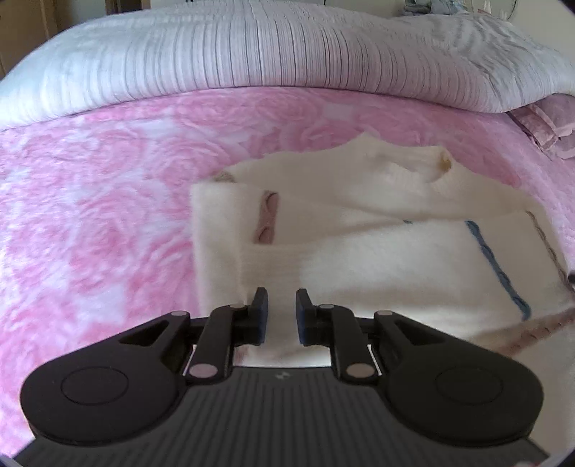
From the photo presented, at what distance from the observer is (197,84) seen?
37.9 centimetres

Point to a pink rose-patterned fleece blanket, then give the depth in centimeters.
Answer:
[108,216], 23.7 centimeters

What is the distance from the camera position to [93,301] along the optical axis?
7.12 inches

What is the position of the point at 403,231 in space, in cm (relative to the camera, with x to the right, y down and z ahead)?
(10.9, 0.1, 21.9)

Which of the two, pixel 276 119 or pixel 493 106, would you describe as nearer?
pixel 276 119

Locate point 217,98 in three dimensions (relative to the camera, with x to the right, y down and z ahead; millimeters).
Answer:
(-99, -205, 374)

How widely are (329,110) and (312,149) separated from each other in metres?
0.109

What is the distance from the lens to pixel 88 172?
27.7 cm

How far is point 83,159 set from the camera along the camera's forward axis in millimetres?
291

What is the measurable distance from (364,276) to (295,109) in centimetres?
27.7

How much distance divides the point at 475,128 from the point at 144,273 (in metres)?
0.609

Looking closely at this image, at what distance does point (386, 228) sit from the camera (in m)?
0.221

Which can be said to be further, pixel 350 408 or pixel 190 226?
pixel 190 226

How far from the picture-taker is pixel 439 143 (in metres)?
0.353

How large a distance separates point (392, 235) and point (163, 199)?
22.1 cm

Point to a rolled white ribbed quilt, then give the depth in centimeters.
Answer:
(252, 54), 35.6 centimeters

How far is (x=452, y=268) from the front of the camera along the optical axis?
7.85 inches

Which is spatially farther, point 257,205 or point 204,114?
point 204,114

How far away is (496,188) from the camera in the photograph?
296 millimetres
